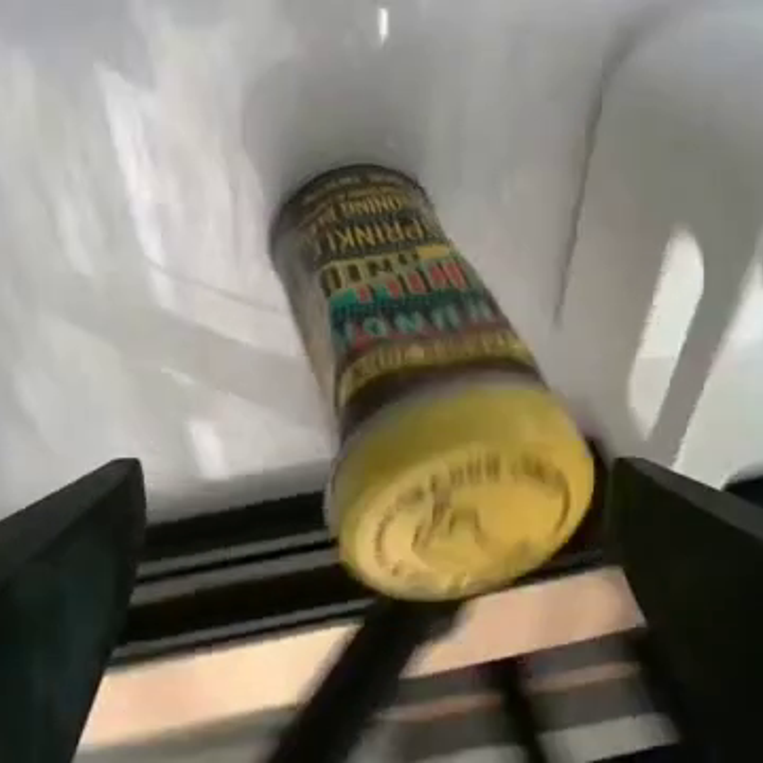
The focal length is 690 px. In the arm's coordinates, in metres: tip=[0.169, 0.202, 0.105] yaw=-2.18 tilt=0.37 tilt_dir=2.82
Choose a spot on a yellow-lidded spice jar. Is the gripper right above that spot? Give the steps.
Yellow-lidded spice jar: at (427, 403)
Where the gripper would land: (373, 405)
Error right in the picture ≈ 0.009 m
Error up in the picture ≈ 0.003 m
Picture right, in the arm's axes = (cos(yaw), sin(yaw)) = (cos(-2.18), sin(-2.18)) = (-0.572, -0.820)
Picture up, in the arm's axes = (-sin(yaw), cos(yaw)) = (0.820, -0.572)
Move = error right × picture right + error up × picture up = 0.009 × (-0.572, -0.820) + 0.003 × (0.820, -0.572) = (-0.003, -0.009) m
Goal = tip + move = (0.169, 0.202) + (-0.003, -0.009) = (0.166, 0.193) m
Distance to move = √((-0.003)² + (-0.009)²) = 0.009 m
Lined up (within 0.02 m)? 0.009 < 0.02, so yes
